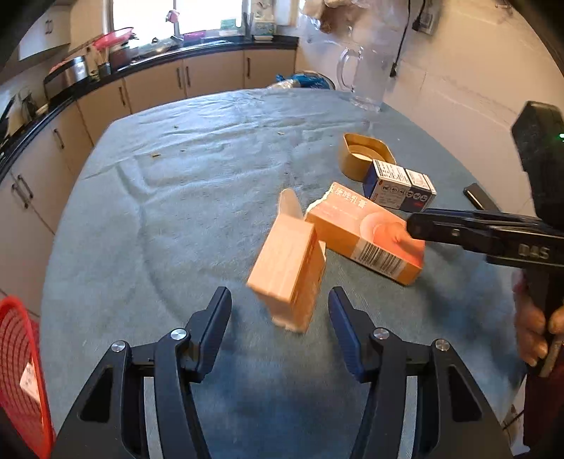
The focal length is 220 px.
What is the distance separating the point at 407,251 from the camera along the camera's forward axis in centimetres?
14.7

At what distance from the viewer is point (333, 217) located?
0.528 feet

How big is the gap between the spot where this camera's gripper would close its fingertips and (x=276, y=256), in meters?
0.04

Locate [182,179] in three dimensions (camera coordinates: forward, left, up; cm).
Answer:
(21.5, 10.7, 6.2)

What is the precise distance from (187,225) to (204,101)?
1.108 feet

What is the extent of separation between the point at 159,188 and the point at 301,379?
0.727ft

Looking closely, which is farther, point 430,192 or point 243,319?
point 430,192

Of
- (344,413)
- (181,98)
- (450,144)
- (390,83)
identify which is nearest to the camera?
(344,413)

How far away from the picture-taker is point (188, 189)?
20.6cm

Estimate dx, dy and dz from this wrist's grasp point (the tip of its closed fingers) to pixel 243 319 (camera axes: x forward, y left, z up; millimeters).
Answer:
(5, 25, -22)

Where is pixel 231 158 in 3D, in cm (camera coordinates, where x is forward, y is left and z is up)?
(24.3, 5.9, 9.2)

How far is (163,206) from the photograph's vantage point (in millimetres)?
190

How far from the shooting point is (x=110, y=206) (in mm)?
185

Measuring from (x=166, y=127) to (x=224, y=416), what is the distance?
387mm

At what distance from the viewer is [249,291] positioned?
0.15m

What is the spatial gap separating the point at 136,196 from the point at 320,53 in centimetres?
115.4

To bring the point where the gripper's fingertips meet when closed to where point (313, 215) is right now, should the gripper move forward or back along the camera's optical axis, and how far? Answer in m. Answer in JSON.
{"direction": "forward", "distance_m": 0.031}

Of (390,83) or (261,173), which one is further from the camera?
(390,83)

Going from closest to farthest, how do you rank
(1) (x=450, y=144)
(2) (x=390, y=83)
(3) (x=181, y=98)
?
(1) (x=450, y=144), (2) (x=390, y=83), (3) (x=181, y=98)

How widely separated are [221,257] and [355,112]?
406mm

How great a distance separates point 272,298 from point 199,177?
0.569 feet

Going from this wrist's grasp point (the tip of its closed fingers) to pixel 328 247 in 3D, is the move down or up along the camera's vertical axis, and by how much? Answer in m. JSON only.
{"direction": "up", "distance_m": 0.025}

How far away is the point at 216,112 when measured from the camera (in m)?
0.33

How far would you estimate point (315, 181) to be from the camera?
22.6cm

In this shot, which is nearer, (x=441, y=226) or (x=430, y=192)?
(x=441, y=226)

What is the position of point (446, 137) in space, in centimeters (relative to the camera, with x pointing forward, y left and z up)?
(44.0, -47.5, 28.1)

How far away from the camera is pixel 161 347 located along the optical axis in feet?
0.21
